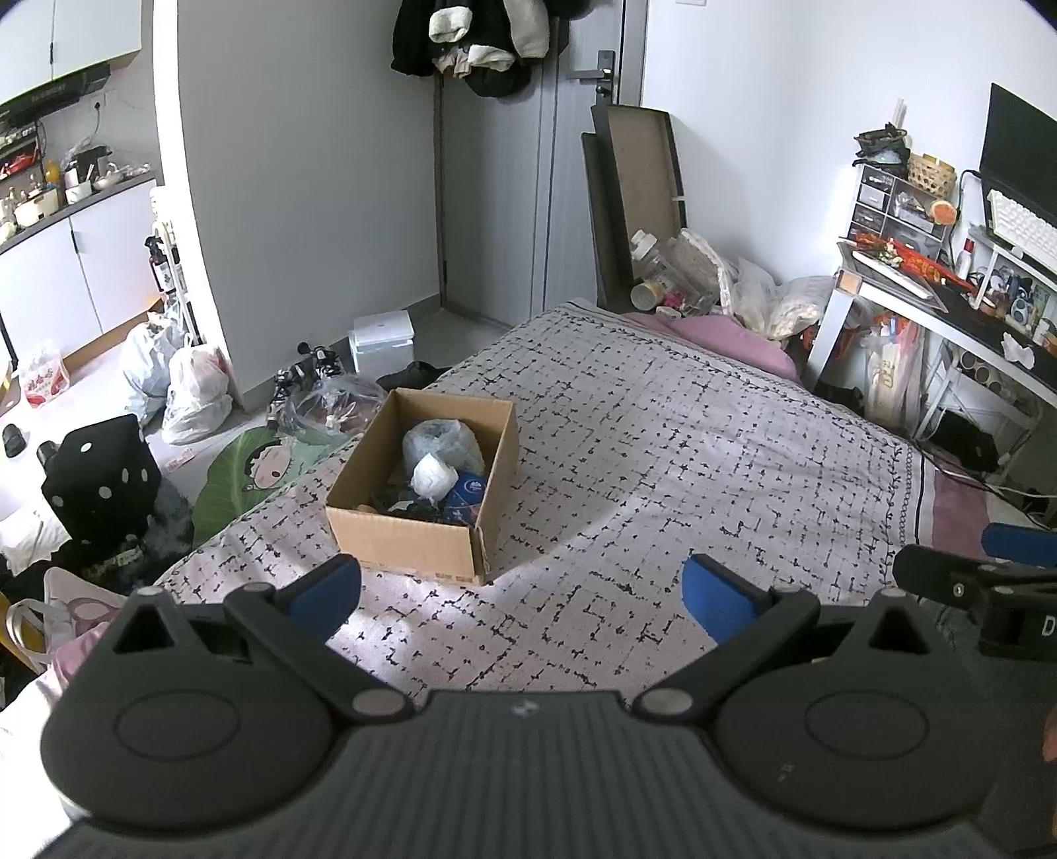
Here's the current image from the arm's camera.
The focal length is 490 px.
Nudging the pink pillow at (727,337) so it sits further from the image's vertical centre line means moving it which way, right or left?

Right

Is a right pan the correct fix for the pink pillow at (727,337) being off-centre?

Yes

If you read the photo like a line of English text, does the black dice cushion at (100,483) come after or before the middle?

Before

